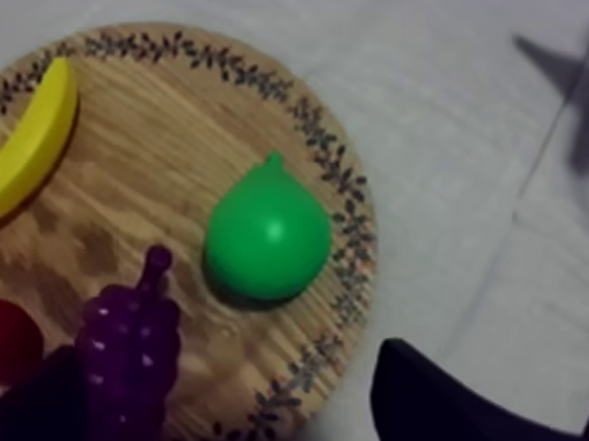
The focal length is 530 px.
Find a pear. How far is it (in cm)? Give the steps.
Position in the image: (267, 234)
Edges: (226, 194), (305, 288)
Apparent size = √((305 − 226)² + (288 − 194)²) = 123 px
Real size ≈ 6.7 cm
Depth = focal length × real size ÷ apparent size = 530 × 6.7 ÷ 123 = 28.9 cm
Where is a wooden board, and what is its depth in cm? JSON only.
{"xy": [191, 102], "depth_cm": 35.8}
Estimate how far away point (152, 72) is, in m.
0.363
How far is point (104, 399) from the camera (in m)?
0.259
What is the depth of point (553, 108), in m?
0.357
